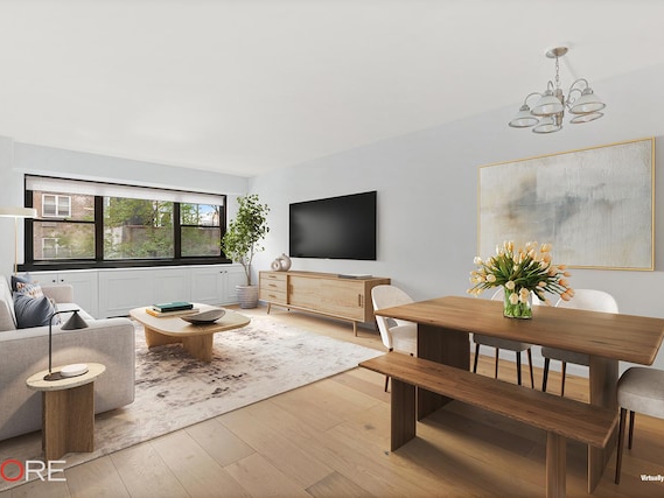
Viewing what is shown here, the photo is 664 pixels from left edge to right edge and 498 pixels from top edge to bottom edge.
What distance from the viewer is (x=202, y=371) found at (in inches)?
126

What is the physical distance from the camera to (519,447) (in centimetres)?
202

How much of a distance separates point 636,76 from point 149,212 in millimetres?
6404

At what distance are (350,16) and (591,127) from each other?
7.42ft

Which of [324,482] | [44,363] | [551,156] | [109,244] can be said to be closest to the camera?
[324,482]

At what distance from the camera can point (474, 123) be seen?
371 cm

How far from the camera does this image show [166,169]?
594 cm

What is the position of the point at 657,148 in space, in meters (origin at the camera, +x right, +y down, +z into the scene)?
(2.45, -0.75, 2.70)

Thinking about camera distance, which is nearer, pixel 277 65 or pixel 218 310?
pixel 277 65

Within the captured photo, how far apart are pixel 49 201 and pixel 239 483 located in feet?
17.5

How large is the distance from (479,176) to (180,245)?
16.6 ft

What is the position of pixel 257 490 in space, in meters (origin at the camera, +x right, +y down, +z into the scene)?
(-0.35, 1.12, 1.67)

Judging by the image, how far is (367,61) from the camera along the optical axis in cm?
261

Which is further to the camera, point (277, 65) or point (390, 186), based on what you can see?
point (390, 186)

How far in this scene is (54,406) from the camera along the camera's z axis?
1903mm

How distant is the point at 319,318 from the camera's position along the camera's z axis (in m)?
5.45

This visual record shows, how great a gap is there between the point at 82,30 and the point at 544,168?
3660 mm

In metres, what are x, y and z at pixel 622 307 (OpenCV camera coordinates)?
(2.32, 0.47, 2.87)

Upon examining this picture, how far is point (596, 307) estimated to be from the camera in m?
2.56

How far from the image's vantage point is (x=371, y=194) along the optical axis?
4702 millimetres

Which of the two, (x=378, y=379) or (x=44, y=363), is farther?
(x=378, y=379)

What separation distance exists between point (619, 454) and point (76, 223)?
6496mm

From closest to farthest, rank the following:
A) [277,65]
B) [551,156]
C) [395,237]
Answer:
[277,65], [551,156], [395,237]
